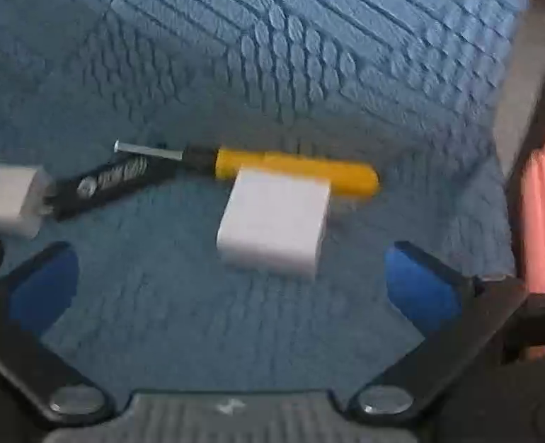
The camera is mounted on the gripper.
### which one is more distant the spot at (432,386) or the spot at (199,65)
The spot at (199,65).

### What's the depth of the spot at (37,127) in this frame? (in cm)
~31.4 centimeters.

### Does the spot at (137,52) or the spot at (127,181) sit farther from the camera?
The spot at (127,181).

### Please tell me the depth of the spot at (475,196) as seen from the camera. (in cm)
~29.8 centimeters.

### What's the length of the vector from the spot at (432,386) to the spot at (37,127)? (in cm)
~31.4 centimeters.

